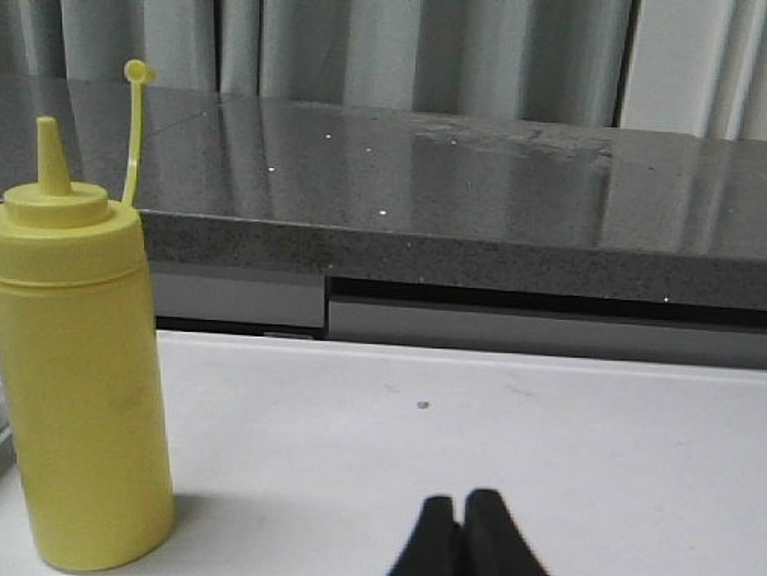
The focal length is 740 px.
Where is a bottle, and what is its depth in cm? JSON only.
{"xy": [62, 249], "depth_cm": 28.3}
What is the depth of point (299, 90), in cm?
112.9
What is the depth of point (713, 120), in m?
1.108
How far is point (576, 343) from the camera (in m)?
0.610
